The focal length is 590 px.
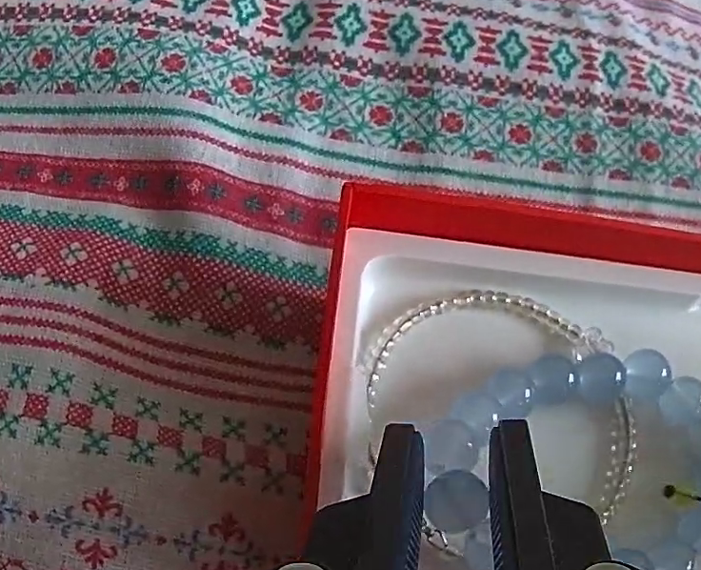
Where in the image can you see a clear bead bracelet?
(464, 302)

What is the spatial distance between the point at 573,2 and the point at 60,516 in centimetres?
23.9

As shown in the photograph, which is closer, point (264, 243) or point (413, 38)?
point (264, 243)

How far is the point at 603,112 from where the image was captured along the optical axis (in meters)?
0.219

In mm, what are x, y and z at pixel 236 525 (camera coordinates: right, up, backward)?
(-29, -58, -164)

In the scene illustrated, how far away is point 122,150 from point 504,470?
14.7 centimetres

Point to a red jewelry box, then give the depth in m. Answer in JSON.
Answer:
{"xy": [359, 221], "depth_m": 0.157}

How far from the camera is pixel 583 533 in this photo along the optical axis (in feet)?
0.289

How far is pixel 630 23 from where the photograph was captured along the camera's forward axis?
24.0cm

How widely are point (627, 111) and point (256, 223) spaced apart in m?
0.128

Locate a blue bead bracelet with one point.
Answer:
[597, 378]

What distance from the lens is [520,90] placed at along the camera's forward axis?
0.721 feet

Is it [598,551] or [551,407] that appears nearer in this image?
[598,551]

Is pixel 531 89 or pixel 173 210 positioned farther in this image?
pixel 531 89

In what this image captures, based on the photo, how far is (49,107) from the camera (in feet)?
0.655

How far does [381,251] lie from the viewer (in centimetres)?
15.9

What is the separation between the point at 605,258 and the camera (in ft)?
0.526

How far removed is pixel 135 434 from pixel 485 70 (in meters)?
0.155

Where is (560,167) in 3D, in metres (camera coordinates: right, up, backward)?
(0.066, 0.037, -0.213)

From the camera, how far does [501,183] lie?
0.684 ft
